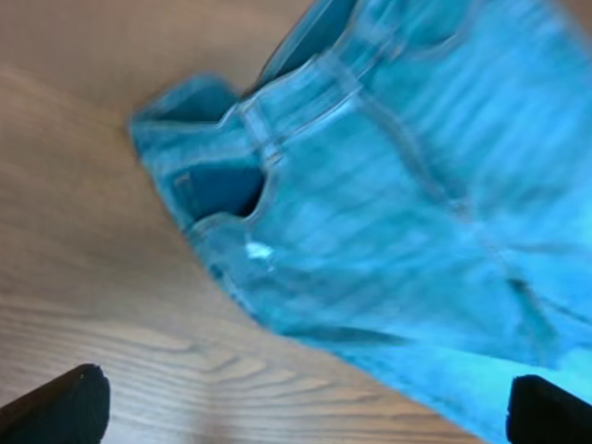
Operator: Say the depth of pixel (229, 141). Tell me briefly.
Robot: In camera coordinates, pixel (229, 141) has a depth of 36.1 cm.
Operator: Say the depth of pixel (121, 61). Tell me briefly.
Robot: In camera coordinates, pixel (121, 61) has a depth of 36.4 cm.
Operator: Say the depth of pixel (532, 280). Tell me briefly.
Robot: In camera coordinates, pixel (532, 280) has a depth of 43.2 cm.
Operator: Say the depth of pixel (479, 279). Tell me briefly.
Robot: In camera coordinates, pixel (479, 279) has a depth of 41.5 cm.
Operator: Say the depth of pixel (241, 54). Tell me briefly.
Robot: In camera coordinates, pixel (241, 54) has a depth of 37.9 cm.
